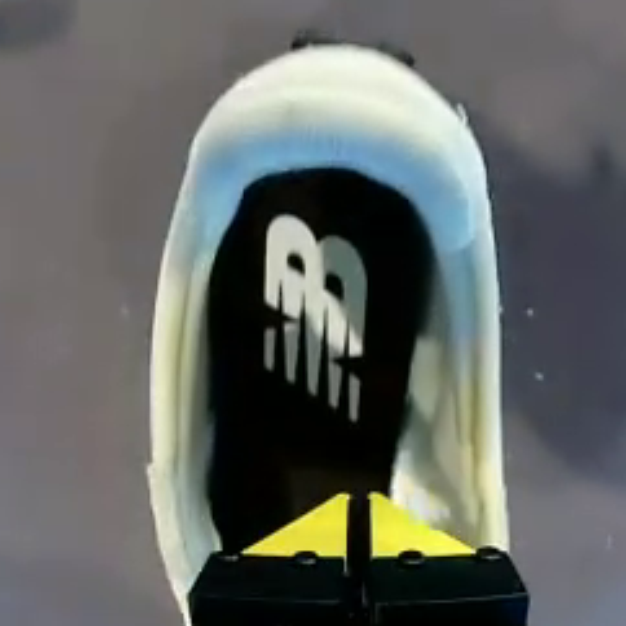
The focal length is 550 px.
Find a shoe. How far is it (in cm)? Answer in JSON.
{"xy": [322, 366], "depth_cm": 15.2}
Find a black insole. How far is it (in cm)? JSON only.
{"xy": [322, 267], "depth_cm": 14.7}
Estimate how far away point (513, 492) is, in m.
0.211
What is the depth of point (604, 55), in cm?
18.3
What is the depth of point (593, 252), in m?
0.196
